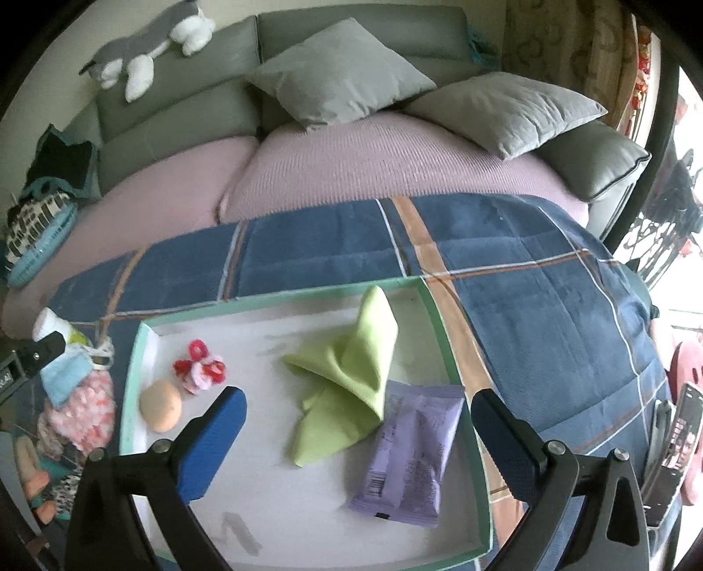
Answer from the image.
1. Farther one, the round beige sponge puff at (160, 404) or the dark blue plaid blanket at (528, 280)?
The dark blue plaid blanket
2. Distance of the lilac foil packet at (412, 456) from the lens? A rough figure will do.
Approx. 157 millimetres
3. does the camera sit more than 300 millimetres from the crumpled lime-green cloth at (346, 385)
No
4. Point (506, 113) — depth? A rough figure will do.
Approx. 358 millimetres
